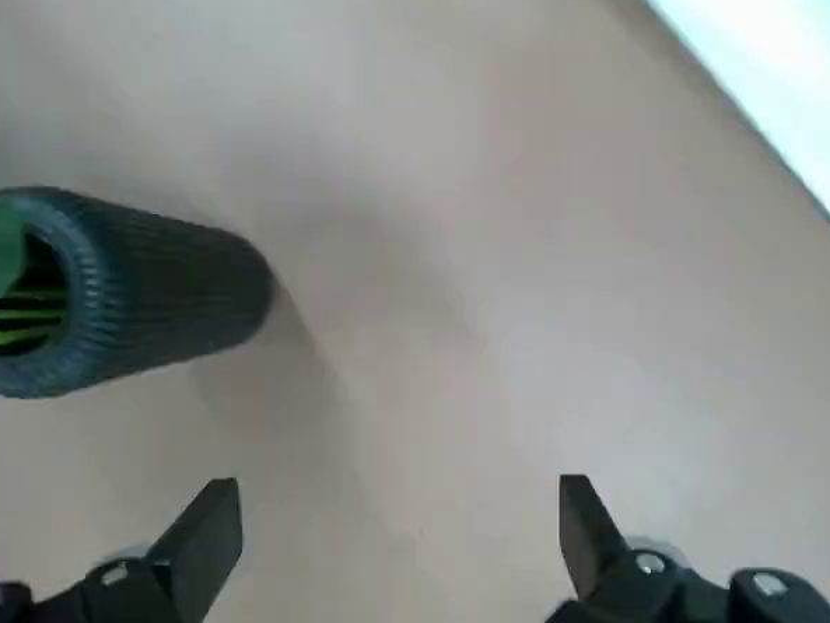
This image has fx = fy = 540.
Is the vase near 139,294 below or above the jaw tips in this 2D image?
above

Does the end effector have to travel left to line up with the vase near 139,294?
yes

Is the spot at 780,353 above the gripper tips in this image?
yes

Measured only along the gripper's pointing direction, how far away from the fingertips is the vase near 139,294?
roughly 11.2 cm

